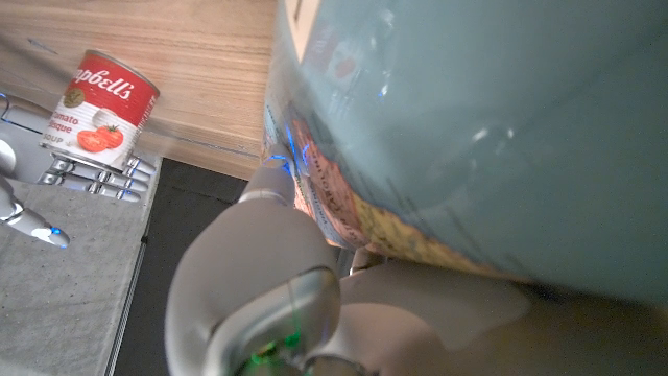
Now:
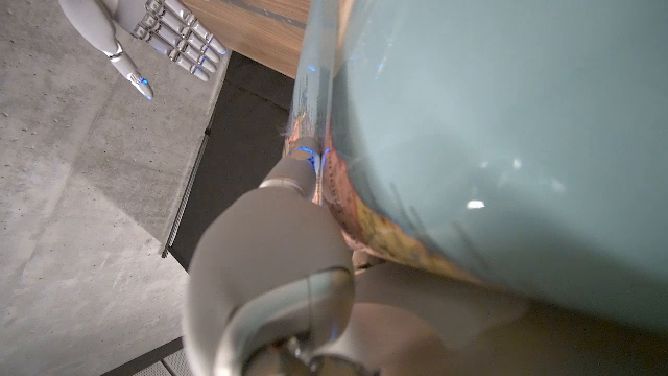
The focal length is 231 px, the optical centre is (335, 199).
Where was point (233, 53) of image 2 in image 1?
[164, 159]
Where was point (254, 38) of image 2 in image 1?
[184, 152]
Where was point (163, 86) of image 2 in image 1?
[83, 209]
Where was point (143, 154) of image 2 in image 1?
[60, 290]
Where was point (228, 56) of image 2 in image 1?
[160, 160]
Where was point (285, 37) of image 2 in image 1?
[216, 154]
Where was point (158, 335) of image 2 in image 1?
out of view
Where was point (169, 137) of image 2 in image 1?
[95, 260]
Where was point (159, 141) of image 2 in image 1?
[81, 269]
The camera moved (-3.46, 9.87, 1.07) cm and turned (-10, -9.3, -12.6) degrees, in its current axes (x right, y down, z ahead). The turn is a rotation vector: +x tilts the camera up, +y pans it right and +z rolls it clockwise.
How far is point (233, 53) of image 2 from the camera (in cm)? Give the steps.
Match in image 1: (164, 159)
Lens distortion: small, but non-square pixels can throw off triangulation
Depth by eye: about 93.3 cm
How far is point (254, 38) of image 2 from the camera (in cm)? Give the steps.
Match in image 1: (184, 152)
Lens distortion: small, but non-square pixels can throw off triangulation
Depth by eye: about 60.8 cm
